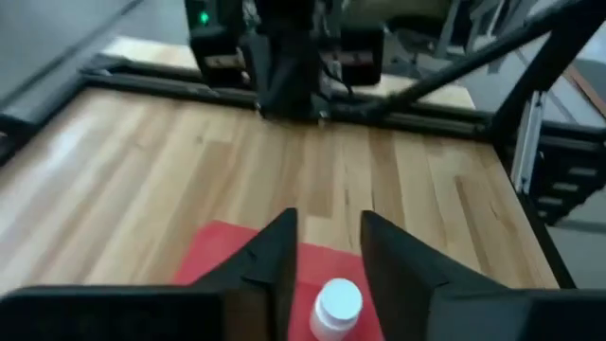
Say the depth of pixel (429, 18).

about 1.594 m

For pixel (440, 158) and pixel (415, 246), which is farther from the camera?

pixel (440, 158)

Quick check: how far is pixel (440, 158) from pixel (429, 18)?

about 1.425 m

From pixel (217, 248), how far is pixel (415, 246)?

about 0.240 m

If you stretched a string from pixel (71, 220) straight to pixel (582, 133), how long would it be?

about 0.799 m

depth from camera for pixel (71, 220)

about 0.361 m

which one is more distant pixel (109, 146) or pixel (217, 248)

pixel (109, 146)

